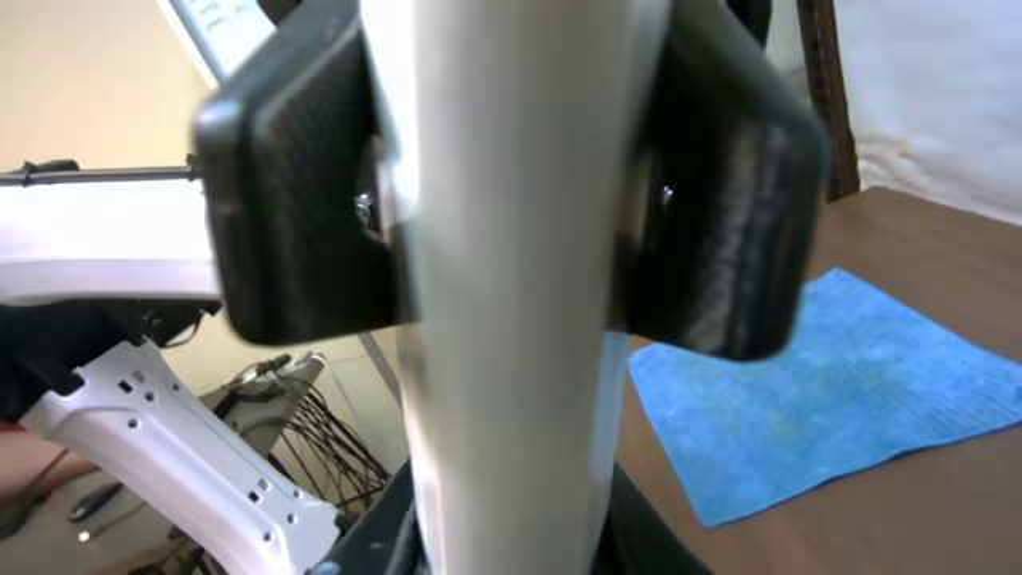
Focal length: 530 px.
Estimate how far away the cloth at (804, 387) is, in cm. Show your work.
Physical span ≈ 30.4 cm
Edge pixels: (659, 438), (955, 335)
Span in pixels = sqrt((955 - 659)^2 + (438 - 335)^2) = 313 px
Depth = focal length * physical span / span in pixels = 530 * 30.4 / 313 = 51.5 cm
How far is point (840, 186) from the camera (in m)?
0.912
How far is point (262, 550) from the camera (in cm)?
34.0
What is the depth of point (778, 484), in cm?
45.4
